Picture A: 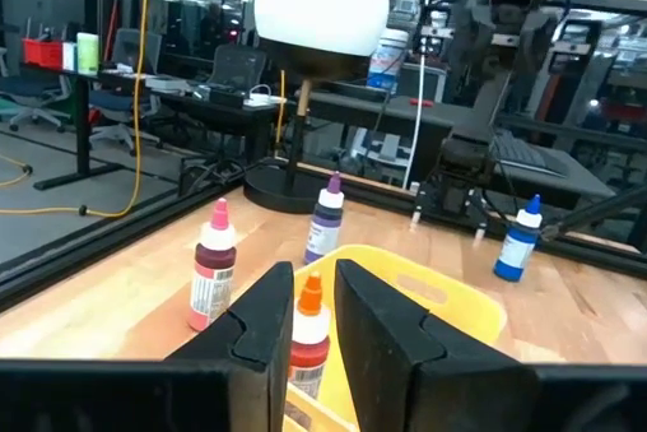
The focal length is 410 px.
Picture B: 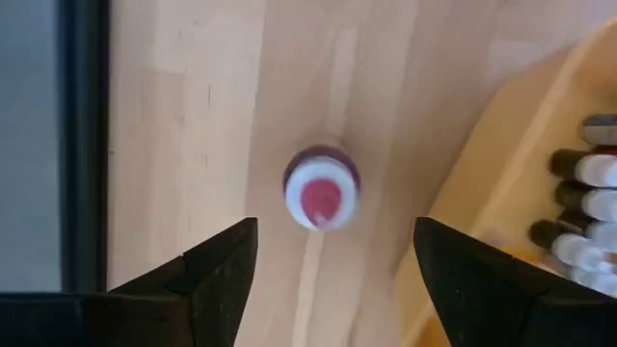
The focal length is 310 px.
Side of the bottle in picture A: left.
